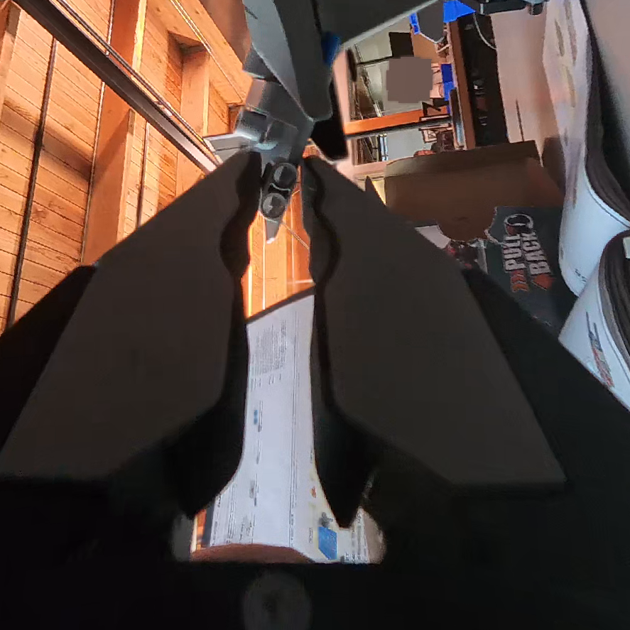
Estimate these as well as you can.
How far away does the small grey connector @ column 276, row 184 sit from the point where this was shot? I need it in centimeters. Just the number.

13.4

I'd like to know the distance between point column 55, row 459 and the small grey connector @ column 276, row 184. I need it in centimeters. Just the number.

8.4

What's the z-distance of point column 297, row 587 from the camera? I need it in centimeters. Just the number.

5.7

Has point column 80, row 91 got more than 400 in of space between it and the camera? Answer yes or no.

no

